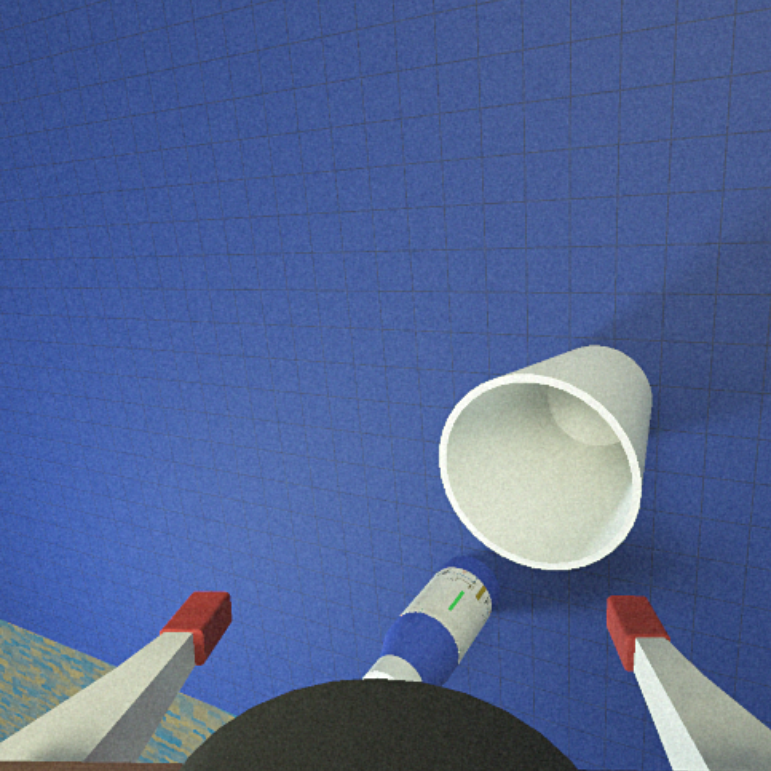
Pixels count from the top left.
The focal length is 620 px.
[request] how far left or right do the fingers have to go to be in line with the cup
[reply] 2.3 in right
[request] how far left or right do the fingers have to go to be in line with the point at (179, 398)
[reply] 8.2 in left
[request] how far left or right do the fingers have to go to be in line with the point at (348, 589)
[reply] 2.8 in left
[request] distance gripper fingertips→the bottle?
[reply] 8.2 in
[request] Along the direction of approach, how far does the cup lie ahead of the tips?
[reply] 6.8 in
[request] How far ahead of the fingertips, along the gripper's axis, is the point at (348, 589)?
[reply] 11.3 in
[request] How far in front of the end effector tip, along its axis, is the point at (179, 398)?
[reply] 13.1 in
